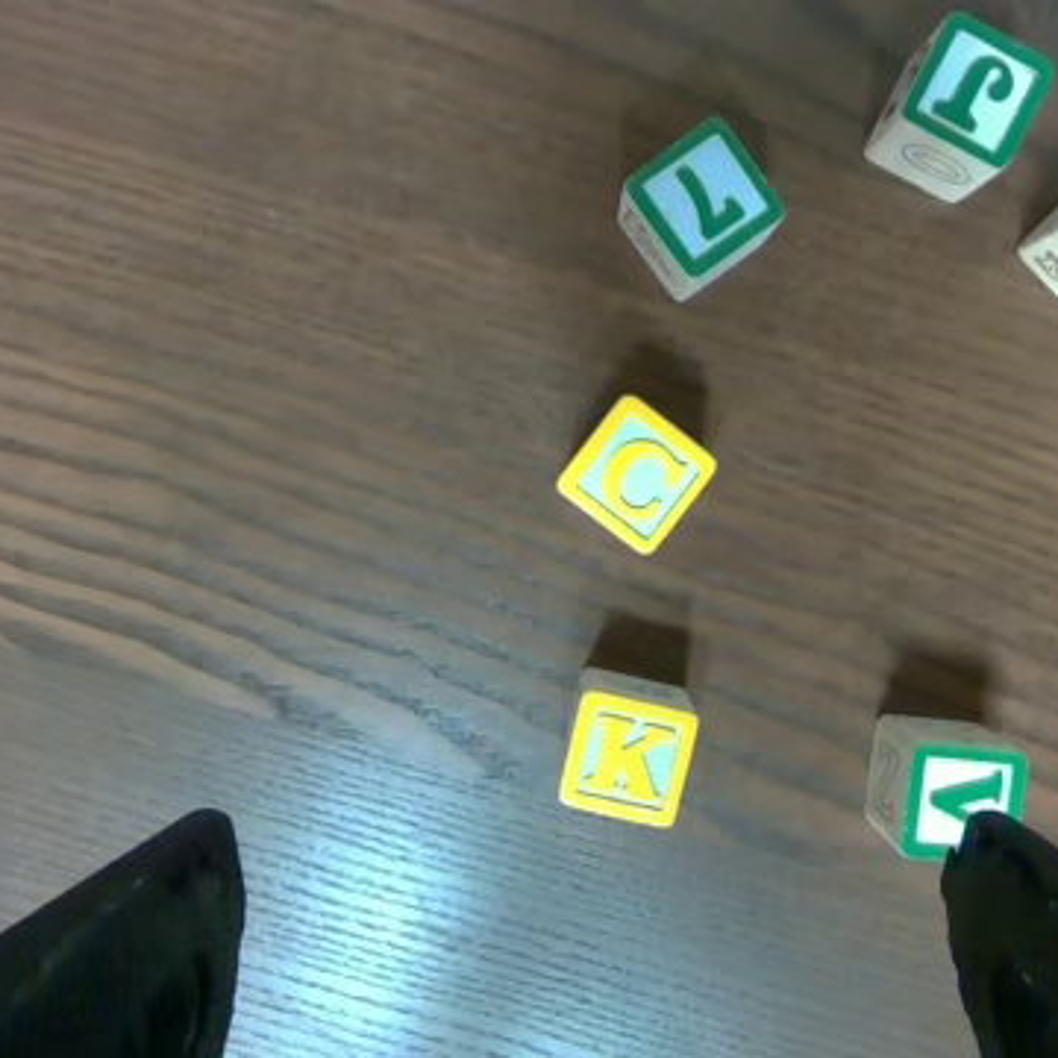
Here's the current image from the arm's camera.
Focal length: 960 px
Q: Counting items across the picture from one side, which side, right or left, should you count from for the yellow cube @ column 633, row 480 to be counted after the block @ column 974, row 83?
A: Right.
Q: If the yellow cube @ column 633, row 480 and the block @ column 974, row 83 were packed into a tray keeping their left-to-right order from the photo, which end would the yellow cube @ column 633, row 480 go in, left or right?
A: Left.
